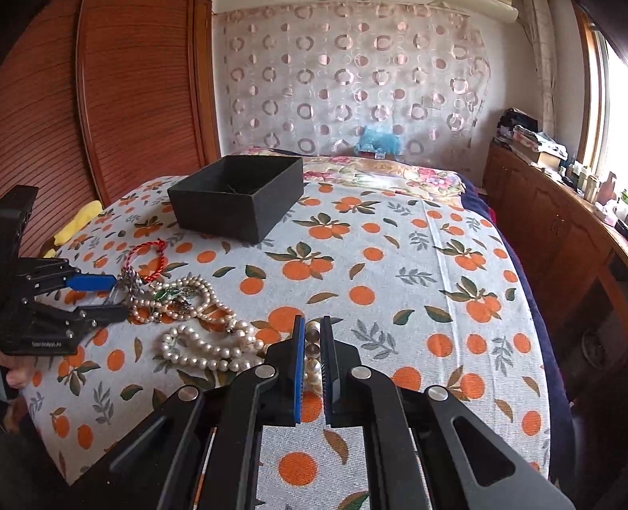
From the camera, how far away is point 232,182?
1.152 feet

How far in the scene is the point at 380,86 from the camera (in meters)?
1.590

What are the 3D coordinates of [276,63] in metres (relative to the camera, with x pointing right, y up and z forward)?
(-0.308, 1.625, 1.612)

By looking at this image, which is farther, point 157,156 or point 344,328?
point 157,156

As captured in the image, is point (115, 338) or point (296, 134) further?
point (296, 134)

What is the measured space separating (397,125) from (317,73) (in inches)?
30.68

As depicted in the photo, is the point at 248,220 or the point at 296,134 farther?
the point at 296,134

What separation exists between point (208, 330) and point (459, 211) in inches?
13.81

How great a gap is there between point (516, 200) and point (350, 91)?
4.909ft

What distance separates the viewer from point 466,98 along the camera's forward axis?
138.6 cm

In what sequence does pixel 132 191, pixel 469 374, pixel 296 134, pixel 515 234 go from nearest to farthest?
pixel 469 374 < pixel 132 191 < pixel 515 234 < pixel 296 134

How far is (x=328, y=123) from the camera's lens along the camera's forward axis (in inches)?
73.89

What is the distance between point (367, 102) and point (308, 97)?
1.590 ft

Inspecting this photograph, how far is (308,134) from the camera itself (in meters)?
1.973

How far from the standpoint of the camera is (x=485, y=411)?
109 mm

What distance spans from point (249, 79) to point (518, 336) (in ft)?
7.849

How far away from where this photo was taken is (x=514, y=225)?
123.6cm

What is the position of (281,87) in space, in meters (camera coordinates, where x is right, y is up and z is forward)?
(-0.271, 1.436, 1.745)

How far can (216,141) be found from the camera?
6.971ft

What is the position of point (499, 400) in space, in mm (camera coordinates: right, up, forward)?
(131, -100, 113)

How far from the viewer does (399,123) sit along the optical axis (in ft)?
5.710

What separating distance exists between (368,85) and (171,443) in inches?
85.01

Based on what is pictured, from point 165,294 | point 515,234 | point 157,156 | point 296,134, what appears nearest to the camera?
point 165,294
